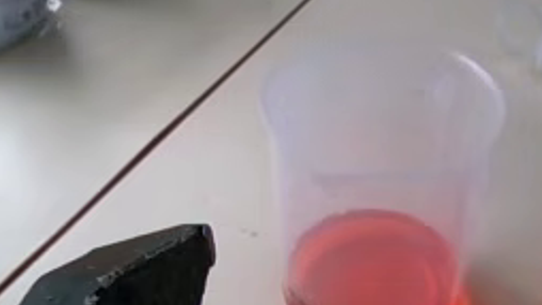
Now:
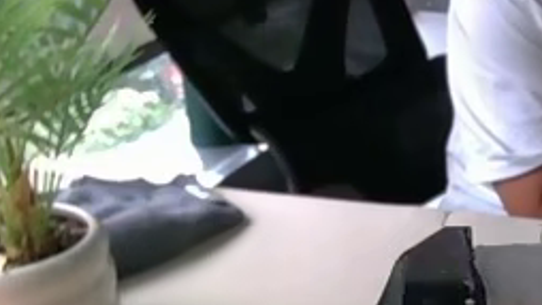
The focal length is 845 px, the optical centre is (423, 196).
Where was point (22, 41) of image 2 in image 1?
out of view
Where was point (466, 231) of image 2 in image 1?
moved
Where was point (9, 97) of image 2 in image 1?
out of view
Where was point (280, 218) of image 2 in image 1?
out of view
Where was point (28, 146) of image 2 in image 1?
out of view
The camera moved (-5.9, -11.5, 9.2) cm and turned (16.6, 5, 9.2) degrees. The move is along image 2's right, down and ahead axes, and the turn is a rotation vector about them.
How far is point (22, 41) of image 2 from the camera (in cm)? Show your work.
Same point in image 1: out of view, so can't triangulate
Depth ≈ 37.0 cm
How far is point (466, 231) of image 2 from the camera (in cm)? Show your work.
Same point in image 1: it moved, so can't triangulate
Depth ≈ 9.8 cm
